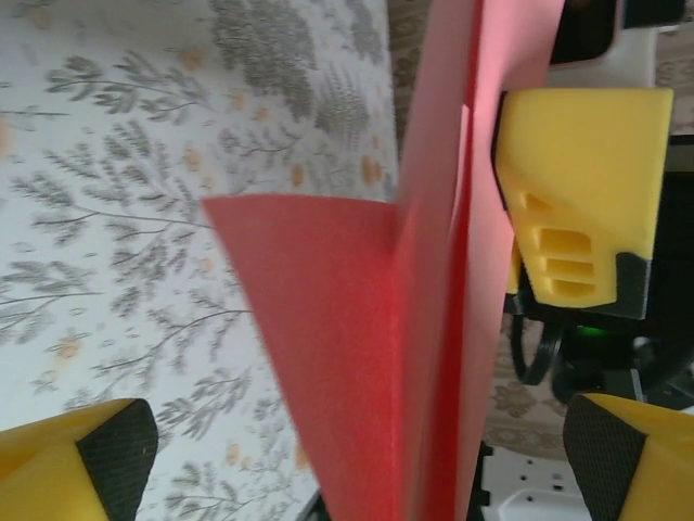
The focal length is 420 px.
Question: Where along the depth axis is the surface at (252, 377), counting from the camera? (Unit: cm)
Answer: Approx. 31.7cm.

Question: How far does the camera sit from the surface at (178, 165)? (Unit: cm)
Answer: Approx. 25.6cm.

Question: If I'm looking through this camera, how far away is the surface at (223, 497)? (Unit: cm)
Answer: Approx. 28.5cm.

Question: For this photo, is the surface at (581, 380) or the surface at (24, 42) closer to the camera?
Answer: The surface at (24, 42).

Question: What depth does the camera see the surface at (200, 197) at? (Unit: cm)
Answer: Approx. 27.2cm.

Question: Q: distance between the surface at (581, 380) and the surface at (24, 42)? (Unit: cm)
Answer: Approx. 30.7cm.

Question: depth of the surface at (442, 253)
(Unit: cm)
Answer: Approx. 7.8cm.

